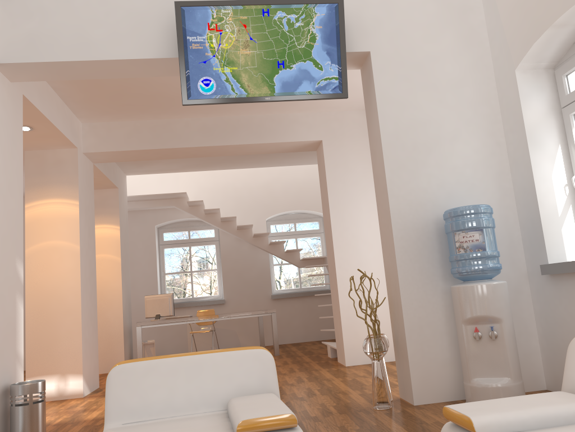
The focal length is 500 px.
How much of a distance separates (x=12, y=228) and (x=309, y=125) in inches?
155

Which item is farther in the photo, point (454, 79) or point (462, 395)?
point (454, 79)

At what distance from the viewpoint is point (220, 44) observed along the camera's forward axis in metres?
4.07

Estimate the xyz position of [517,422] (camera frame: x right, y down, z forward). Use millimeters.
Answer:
(851, 762, 1843)

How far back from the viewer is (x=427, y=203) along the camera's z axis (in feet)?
13.8

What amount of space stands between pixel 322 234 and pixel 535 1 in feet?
24.6

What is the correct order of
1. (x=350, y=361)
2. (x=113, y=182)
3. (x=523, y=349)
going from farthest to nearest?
(x=113, y=182)
(x=350, y=361)
(x=523, y=349)

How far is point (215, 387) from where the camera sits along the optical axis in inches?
105

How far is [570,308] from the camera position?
3.69 meters

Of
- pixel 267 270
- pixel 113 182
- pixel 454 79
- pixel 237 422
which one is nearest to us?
pixel 237 422

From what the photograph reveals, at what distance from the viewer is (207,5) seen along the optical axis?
402 centimetres

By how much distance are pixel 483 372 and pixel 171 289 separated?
31.2ft

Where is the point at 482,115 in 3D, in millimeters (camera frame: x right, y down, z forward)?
(1725, -891, 4403)

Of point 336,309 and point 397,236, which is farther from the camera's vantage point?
point 336,309

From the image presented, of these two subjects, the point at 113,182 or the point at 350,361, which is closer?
the point at 350,361

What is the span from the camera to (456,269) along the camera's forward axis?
382 cm

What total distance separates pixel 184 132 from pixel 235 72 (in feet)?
8.81

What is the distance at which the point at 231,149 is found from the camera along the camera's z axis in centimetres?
684

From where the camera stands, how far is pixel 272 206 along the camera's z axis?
10595mm

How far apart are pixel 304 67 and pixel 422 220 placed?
5.32 feet

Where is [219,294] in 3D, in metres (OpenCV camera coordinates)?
(-1.44, 1.65, 10.49)

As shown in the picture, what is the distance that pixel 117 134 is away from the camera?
21.4ft

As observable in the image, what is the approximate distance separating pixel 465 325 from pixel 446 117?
180 cm
